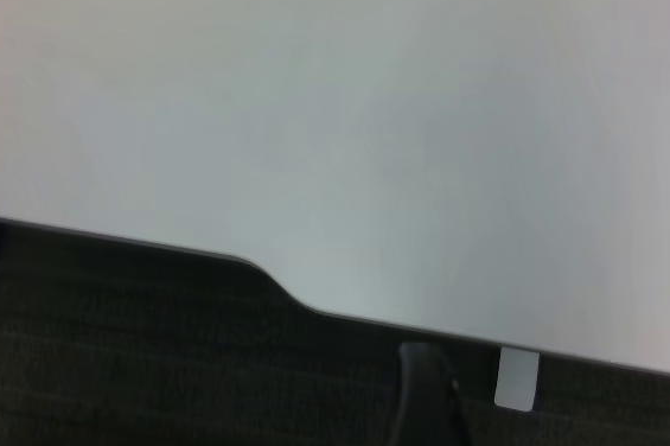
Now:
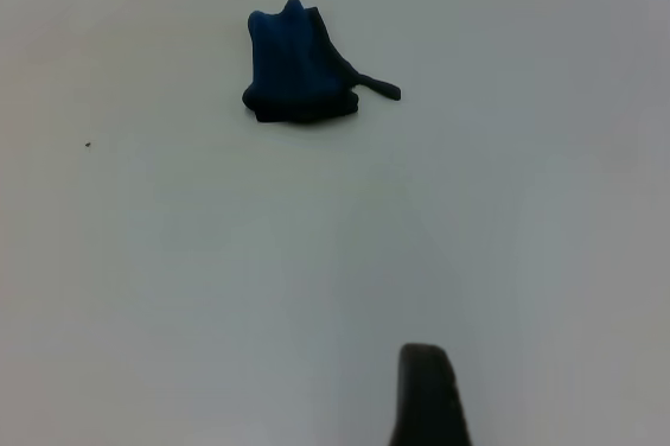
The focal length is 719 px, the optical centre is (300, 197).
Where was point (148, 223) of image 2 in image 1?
[274, 22]
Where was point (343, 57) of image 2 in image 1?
out of view
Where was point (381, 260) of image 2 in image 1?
[523, 103]
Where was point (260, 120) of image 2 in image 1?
out of view
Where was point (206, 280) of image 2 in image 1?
[328, 95]
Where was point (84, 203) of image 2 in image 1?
out of view
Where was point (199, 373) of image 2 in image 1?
[309, 191]
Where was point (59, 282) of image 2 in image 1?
[177, 73]
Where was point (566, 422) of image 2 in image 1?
out of view
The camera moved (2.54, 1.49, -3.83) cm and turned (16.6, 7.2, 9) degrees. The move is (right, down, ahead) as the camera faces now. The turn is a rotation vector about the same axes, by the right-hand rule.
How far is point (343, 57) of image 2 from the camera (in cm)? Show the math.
Same point in image 1: out of view, so can't triangulate
Depth ~ 62.4 cm
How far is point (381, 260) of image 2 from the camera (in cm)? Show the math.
Same point in image 1: (523, 103)
Lens distortion: small
Corrected for the turn = (523, 103) rotated by (-16.6, -7.2, -9) degrees = (426, 286)
Shift in x = 426 - 381 = 45 px
Pixels from centre = 426 - 300 = 126 px
Depth = (focal length * move right - pixels from centre * move ahead) / shift = (719 * 2.54 - 126 * (-3.83)) / 45 = (1826.26 - (-482.58)) / 45 = 2308.84 / 45 = 51.3 cm
